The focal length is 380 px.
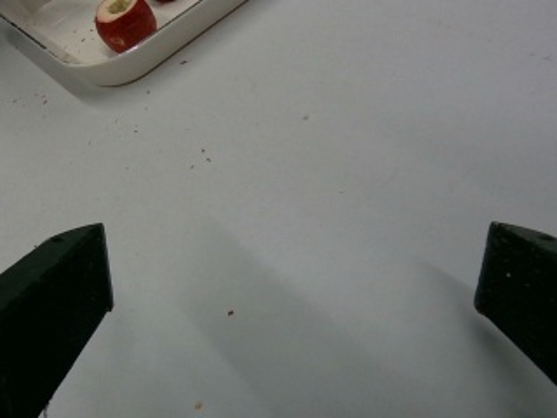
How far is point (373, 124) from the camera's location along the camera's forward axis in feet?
0.488

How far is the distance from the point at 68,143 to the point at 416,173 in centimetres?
15.3

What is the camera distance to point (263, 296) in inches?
4.60

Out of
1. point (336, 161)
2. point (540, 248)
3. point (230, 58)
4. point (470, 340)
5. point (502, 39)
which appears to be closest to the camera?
point (540, 248)

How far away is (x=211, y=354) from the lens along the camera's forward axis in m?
0.109

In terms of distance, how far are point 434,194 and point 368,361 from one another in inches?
2.32

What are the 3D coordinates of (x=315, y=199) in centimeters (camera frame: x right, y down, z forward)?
(1.3, -0.3, 13.4)

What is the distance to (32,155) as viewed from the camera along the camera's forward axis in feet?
0.563

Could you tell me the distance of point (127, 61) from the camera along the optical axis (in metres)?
0.176

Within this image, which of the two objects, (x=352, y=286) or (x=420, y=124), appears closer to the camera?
(x=352, y=286)

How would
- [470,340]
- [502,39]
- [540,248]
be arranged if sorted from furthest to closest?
[502,39] > [470,340] > [540,248]

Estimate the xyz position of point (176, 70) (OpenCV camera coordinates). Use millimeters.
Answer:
(-52, -71, 190)

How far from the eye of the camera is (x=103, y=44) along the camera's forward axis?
8.26 inches

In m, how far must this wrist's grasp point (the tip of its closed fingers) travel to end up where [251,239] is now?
0.020

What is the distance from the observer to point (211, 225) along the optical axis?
0.135 metres

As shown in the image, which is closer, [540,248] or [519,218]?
[540,248]

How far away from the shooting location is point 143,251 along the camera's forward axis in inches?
5.22

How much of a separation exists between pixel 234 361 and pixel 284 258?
0.035 m

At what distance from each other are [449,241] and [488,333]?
0.092 feet

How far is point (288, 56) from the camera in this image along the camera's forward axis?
181mm

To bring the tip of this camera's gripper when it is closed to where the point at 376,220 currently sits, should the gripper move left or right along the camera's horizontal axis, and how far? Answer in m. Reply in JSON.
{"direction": "right", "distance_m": 0.030}

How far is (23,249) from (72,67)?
3.58 inches

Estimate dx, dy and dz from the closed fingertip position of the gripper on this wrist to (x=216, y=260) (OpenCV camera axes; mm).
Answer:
(-23, 11, 14)

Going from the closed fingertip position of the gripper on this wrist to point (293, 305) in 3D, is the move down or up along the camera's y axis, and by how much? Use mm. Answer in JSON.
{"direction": "down", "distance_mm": 23}

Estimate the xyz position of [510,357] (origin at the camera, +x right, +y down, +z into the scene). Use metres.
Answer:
(0.059, 0.038, 0.098)

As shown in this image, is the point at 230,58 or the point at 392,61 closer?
the point at 392,61

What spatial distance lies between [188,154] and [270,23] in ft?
0.303
